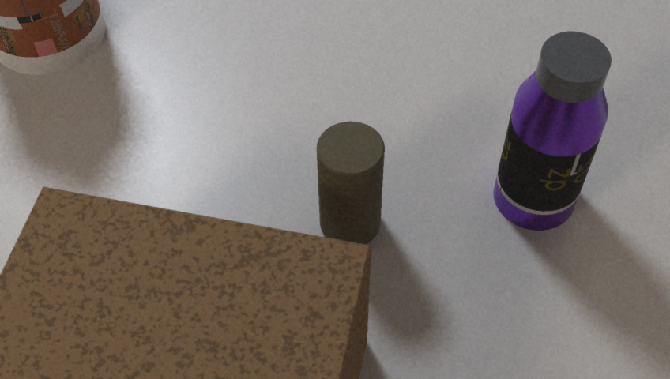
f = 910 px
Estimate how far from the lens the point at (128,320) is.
Roughly 0.343 m
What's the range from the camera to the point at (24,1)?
Roughly 0.486 m
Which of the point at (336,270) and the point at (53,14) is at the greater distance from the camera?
The point at (53,14)
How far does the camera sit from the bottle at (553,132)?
Roughly 0.405 m
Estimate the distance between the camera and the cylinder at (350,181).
Roughly 0.415 m
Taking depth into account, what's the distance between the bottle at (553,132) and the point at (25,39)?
Roughly 0.294 m
